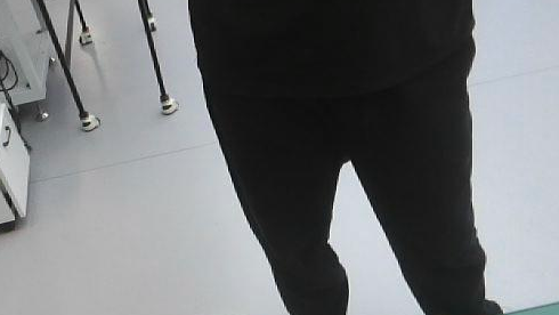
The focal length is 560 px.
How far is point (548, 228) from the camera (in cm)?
171.0
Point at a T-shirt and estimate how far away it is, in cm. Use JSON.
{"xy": [291, 41], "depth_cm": 72.8}
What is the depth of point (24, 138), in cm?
270.6
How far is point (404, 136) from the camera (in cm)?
83.7
